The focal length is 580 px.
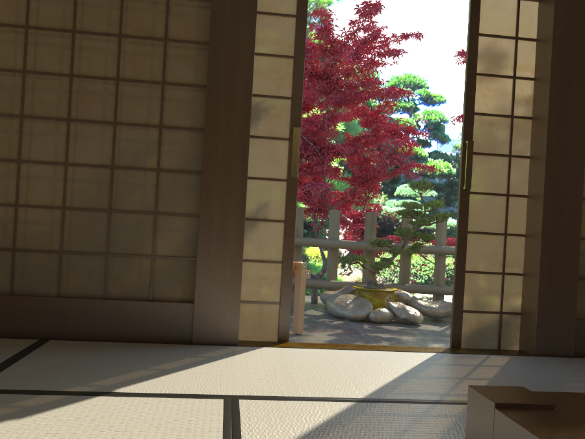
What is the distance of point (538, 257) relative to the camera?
350cm

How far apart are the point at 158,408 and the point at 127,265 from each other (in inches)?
54.3

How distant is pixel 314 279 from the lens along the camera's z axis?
19.8 feet

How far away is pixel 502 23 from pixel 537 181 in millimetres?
1033

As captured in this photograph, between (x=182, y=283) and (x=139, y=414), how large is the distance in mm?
1376

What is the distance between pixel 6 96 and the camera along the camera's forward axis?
10.6 feet

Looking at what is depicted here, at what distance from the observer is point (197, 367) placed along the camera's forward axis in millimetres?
2708

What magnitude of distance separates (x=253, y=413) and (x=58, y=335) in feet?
5.32

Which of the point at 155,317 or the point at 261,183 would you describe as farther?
the point at 261,183

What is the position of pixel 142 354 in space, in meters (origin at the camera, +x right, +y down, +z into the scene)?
(-0.76, 0.68, 2.90)

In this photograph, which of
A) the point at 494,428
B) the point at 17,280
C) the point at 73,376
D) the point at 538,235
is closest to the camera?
the point at 494,428

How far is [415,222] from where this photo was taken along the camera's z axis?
545 cm

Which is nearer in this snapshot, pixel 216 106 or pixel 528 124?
pixel 216 106

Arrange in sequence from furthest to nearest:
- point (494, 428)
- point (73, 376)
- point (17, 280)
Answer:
point (17, 280) → point (73, 376) → point (494, 428)

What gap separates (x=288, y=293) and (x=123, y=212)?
108cm

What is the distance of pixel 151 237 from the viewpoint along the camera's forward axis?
331 cm

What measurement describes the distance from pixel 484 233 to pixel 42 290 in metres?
2.67

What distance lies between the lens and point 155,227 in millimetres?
3311

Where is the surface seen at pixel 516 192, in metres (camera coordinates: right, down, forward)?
(1.43, -0.17, 3.68)

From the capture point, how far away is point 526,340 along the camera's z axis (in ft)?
11.7

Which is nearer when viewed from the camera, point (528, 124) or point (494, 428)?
point (494, 428)

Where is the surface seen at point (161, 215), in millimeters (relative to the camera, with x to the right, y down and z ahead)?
(-755, -22, 3321)

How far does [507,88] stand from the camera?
12.1 feet
